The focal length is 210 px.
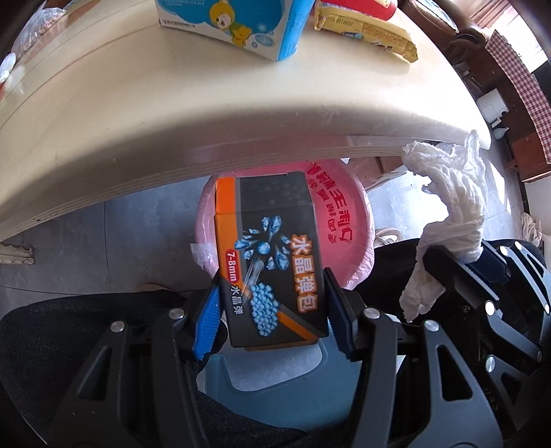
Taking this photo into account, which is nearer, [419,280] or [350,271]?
[419,280]

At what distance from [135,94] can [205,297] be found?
11.4 cm

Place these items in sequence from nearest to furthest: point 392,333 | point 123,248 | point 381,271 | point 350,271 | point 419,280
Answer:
point 392,333 → point 419,280 → point 350,271 → point 381,271 → point 123,248

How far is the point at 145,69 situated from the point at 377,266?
448mm

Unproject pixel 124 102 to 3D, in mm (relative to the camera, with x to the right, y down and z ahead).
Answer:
(-83, -65, 80)

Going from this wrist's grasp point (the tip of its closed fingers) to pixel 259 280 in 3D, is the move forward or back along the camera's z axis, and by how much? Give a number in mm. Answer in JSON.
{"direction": "back", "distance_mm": 33}

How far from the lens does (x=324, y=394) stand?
25.8cm

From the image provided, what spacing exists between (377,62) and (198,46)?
0.130 metres

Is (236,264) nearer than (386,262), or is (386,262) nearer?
(236,264)

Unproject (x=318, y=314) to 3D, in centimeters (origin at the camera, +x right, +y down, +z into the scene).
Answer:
(2.1, 4.6, 9.6)

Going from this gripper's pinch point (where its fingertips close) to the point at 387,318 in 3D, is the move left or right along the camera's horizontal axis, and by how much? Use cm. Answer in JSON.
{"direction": "right", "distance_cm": 4.4}

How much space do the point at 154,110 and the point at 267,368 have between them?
624mm

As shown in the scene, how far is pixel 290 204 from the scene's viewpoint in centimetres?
10.4

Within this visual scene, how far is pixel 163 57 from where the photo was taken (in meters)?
0.088

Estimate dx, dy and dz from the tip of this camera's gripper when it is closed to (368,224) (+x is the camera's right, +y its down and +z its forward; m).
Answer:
(0.141, -0.030, 0.169)

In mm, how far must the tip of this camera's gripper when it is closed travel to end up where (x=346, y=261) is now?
222

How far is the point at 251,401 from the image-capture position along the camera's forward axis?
0.272 m

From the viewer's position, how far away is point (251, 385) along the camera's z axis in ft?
1.566

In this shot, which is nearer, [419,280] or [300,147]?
[419,280]

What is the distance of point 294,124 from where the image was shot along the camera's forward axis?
10.5 cm

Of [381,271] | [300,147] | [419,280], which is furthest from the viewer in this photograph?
[381,271]

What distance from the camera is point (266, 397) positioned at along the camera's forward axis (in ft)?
0.904

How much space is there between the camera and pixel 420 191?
0.661m

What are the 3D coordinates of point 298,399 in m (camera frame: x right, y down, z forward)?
(0.038, 0.296, 0.258)

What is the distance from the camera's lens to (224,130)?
0.097 m

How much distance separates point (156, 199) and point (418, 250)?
1.921 ft

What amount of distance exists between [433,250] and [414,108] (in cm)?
10.3
